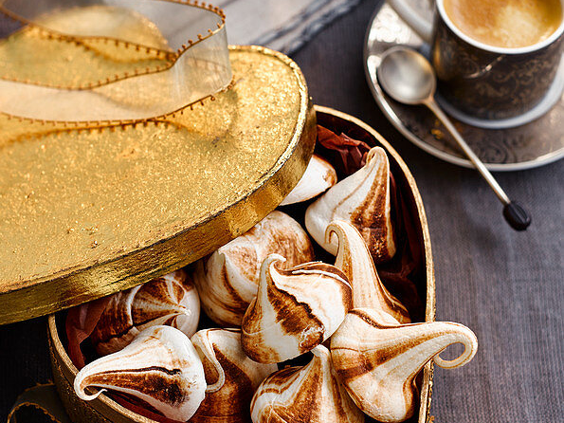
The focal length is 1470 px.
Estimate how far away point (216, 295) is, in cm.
59.7
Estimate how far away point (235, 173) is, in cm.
58.9
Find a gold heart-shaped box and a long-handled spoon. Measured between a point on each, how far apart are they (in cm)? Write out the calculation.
Gold heart-shaped box: pixel (136, 232), depth: about 58.4 cm
Long-handled spoon: pixel (421, 90), depth: about 66.9 cm
Gap in the image plane: about 13.8 cm
Depth gap = 66.9 - 58.4 = 8.5 cm
Straight-line distance = sqrt(gap in the image plane^2 + depth gap^2) = sqrt(13.8^2 + 8.5^2) = 16.2 cm
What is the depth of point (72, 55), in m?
0.667
